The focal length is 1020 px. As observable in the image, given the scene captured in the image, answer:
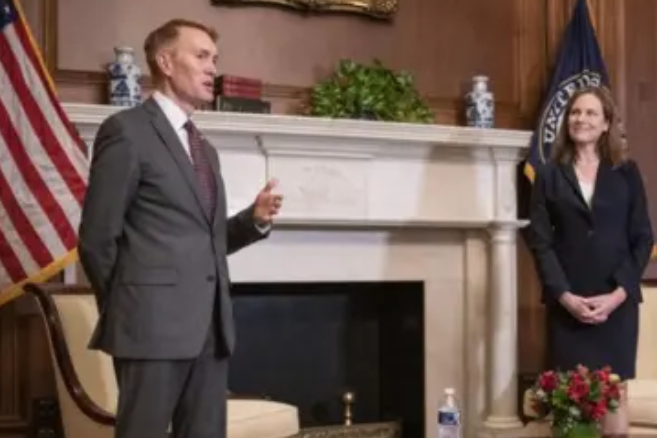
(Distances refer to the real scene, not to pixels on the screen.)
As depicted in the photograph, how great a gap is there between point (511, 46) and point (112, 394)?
10.0 feet

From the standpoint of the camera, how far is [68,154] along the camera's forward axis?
4.26m

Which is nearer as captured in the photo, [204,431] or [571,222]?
[204,431]

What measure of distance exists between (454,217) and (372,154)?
556mm

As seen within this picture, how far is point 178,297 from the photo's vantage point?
2796 millimetres

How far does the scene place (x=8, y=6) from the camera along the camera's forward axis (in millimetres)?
4323

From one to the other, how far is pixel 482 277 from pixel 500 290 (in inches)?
6.6

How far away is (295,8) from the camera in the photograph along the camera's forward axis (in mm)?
5193

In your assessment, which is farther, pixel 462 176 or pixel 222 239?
pixel 462 176

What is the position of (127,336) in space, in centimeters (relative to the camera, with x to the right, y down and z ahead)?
(-53, 31, 276)

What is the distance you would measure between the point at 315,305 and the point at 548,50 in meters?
1.92

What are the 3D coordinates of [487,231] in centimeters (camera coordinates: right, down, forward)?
(84, 7, 534)

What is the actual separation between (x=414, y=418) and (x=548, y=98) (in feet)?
6.11

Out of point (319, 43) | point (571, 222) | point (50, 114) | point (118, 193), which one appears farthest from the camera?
point (319, 43)

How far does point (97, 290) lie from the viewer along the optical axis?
2.81 metres

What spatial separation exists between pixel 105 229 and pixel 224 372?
0.56 m

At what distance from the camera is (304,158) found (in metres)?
4.95

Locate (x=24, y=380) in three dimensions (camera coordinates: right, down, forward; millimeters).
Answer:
(-1331, 711, 4575)

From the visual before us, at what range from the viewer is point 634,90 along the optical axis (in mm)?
5908

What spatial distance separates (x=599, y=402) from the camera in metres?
2.70

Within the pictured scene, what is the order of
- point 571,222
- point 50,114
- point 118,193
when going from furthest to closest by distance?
1. point 50,114
2. point 571,222
3. point 118,193

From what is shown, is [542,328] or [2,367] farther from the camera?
[542,328]

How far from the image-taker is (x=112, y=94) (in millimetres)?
4645
